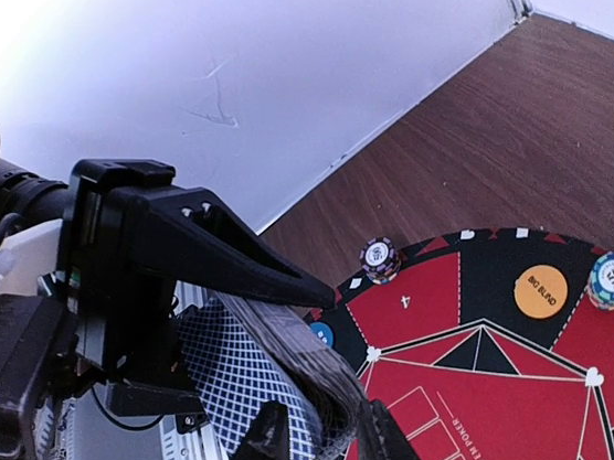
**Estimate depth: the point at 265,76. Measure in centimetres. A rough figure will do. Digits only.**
50

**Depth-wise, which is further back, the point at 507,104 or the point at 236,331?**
point at 507,104

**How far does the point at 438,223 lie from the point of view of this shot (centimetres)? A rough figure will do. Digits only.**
39

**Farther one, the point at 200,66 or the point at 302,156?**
point at 302,156

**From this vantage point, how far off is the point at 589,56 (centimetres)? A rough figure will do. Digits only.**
35

